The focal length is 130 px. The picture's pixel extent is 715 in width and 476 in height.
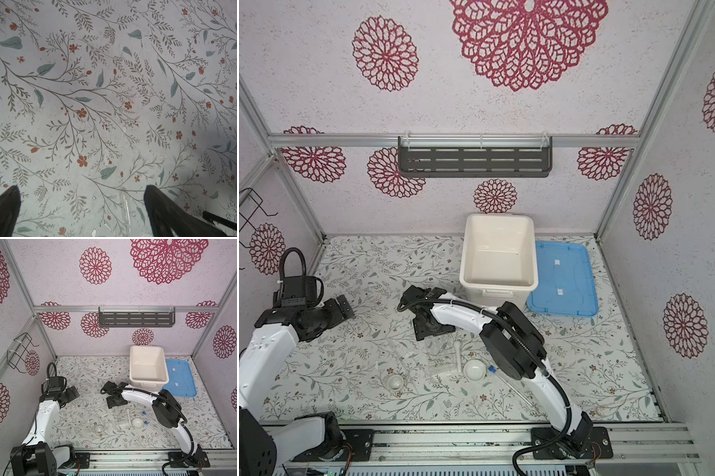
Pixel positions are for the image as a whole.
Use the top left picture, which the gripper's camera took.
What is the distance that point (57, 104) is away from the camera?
0.656 ft

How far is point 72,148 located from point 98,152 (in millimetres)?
46

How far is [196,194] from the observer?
12.90 inches

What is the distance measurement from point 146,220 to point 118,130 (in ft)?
0.537

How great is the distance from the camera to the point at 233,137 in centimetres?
38.8

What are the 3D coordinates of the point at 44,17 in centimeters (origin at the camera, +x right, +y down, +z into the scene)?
(-12.1, -15.8, 19.6)

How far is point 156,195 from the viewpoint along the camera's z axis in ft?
0.292

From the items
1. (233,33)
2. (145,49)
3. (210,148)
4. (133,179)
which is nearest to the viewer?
(133,179)

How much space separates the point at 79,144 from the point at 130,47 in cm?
20.0

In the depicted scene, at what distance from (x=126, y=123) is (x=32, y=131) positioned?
0.166 m

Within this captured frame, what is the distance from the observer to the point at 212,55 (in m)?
0.375

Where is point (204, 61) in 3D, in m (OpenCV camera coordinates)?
(0.188, -0.122, 0.362)

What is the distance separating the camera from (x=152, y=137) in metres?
0.284

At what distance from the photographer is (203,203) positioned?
334 millimetres

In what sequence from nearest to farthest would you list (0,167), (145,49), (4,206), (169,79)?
(4,206) → (0,167) → (145,49) → (169,79)

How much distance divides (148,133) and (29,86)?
0.748 ft

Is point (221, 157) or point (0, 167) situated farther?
point (221, 157)

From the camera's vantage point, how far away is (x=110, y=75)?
0.813ft

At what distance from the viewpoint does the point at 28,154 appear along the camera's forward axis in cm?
17.6

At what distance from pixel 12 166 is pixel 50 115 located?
0.296ft

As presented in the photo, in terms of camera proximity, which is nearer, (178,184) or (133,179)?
(133,179)

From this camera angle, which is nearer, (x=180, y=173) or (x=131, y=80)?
(x=131, y=80)

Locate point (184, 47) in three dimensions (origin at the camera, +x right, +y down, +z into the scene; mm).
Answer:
(138, -146, 336)
